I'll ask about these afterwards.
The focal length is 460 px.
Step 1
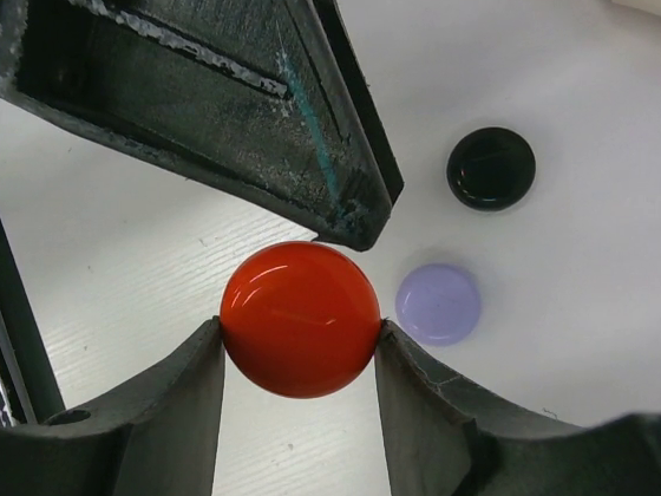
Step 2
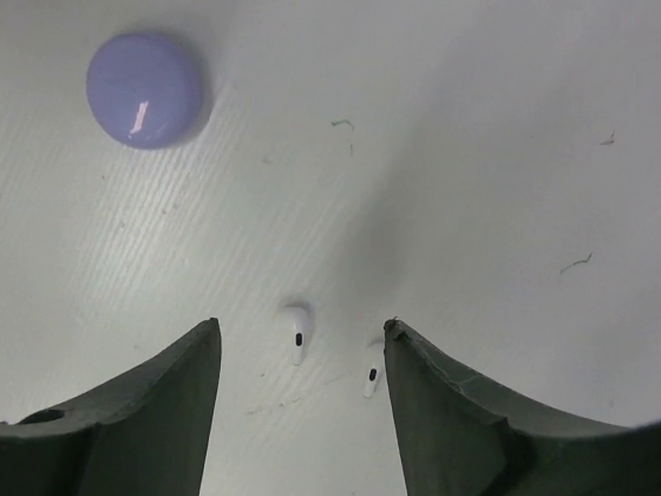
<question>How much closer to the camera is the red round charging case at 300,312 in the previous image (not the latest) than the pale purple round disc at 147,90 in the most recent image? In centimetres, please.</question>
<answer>6.5</answer>
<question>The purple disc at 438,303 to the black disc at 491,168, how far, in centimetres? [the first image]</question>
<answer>8.3</answer>
